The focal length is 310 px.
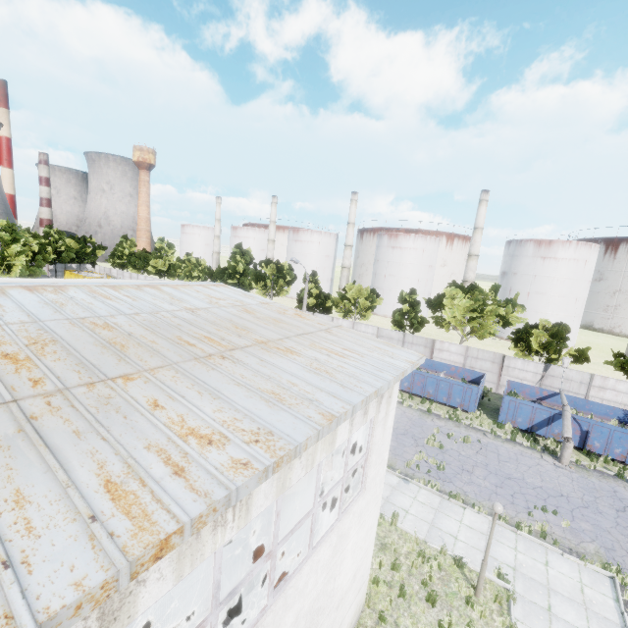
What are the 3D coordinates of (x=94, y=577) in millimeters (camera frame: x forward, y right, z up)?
(2105, -1471, -1767)

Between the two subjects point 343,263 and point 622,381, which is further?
point 343,263

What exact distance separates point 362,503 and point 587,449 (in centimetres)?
2083

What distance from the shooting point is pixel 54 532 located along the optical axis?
91.8 inches

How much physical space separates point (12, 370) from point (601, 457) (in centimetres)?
2800

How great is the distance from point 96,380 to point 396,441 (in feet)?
59.9

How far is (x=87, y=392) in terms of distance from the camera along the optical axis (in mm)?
4070

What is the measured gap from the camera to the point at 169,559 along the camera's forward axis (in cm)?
305

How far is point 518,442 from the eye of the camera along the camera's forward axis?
20594 millimetres

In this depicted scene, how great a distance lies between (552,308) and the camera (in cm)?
5003

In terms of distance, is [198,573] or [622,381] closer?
[198,573]

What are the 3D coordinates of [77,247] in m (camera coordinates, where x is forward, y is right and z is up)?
(70.50, -53.21, 14.87)

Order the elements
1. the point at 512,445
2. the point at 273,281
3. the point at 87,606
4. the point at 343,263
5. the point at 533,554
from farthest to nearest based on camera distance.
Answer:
1. the point at 343,263
2. the point at 273,281
3. the point at 512,445
4. the point at 533,554
5. the point at 87,606

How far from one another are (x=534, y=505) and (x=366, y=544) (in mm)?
11087

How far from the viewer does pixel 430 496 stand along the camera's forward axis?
48.6ft

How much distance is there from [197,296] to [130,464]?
7.46 m

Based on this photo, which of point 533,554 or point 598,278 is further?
point 598,278

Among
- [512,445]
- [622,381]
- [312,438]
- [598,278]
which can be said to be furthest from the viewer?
[598,278]

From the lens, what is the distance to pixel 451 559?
37.3ft

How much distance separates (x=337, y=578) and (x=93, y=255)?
87.4m

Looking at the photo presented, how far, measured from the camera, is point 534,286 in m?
50.9

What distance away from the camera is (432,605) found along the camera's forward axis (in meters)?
9.91

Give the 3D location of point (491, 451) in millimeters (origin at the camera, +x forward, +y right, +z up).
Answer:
(19125, 10788, -8397)
